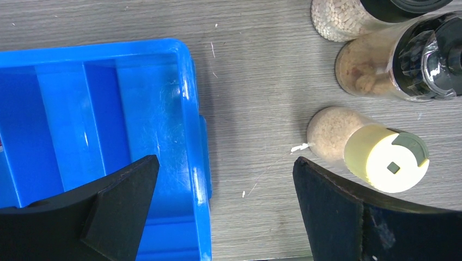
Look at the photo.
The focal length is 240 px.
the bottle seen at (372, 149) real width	47 mm
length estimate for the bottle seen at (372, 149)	112 mm
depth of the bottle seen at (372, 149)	167 mm
